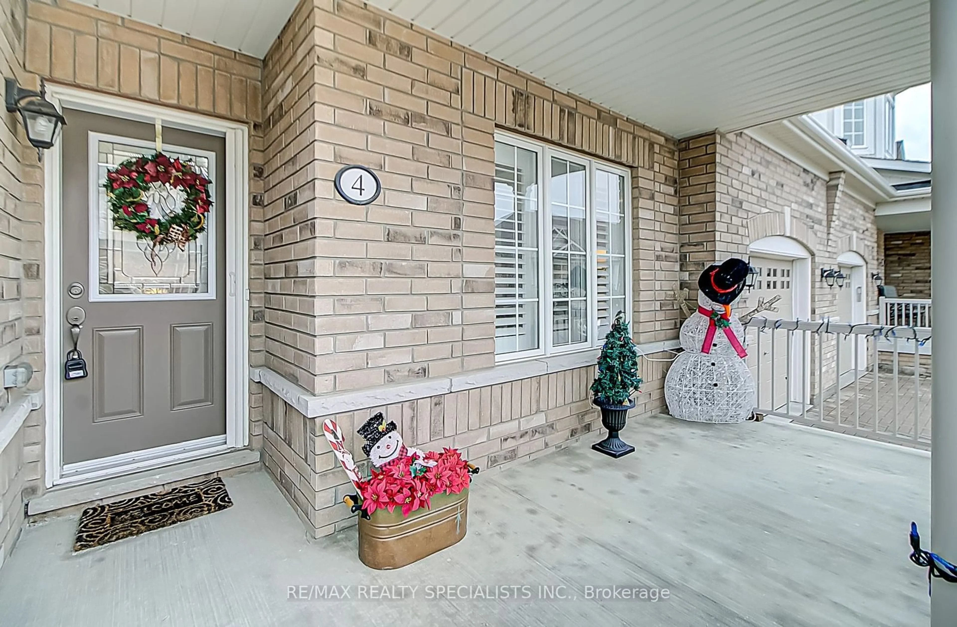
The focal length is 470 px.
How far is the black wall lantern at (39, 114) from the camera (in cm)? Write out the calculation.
Edges: (8, 77), (47, 149)
Actual span ≈ 35.8 cm
Apparent span = √((47 - 8)² + (149 - 77)²) = 82 px
Distance from the camera = focal length · actual span / apparent span = 470 · 35.8 / 82 = 205.2 cm
